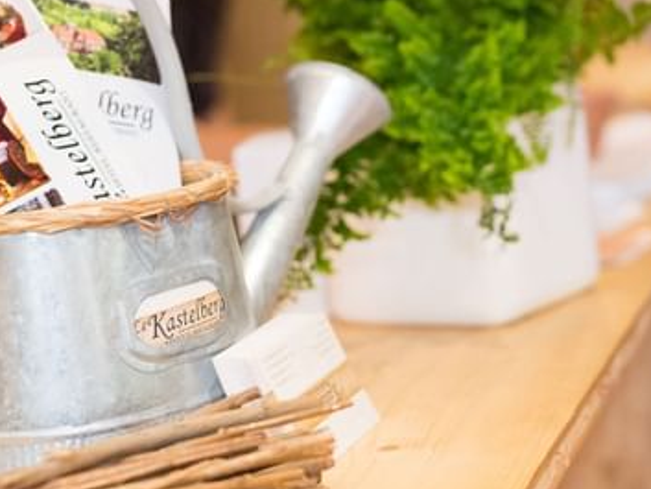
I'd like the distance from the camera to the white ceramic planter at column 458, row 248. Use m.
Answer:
1.96
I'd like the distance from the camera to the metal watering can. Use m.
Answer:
1.50
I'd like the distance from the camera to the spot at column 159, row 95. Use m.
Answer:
1.64
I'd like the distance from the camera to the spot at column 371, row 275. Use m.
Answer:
1.99
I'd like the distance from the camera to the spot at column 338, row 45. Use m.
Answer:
1.94
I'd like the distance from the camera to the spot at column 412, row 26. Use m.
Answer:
1.86
